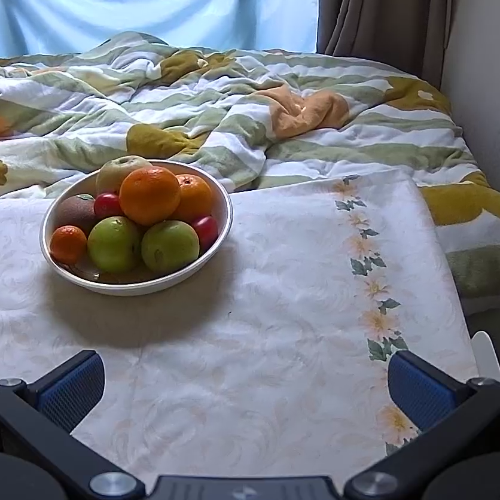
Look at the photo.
the on-screen vertical direction for getting the large orange at (151,190) to the white bowl at (85,274) is down
To reach the horizontal middle of the picture, the white bowl at (85,274) must slide right.
Centring the red fruit at (108,201) horizontally in the photo means moving it to the right.
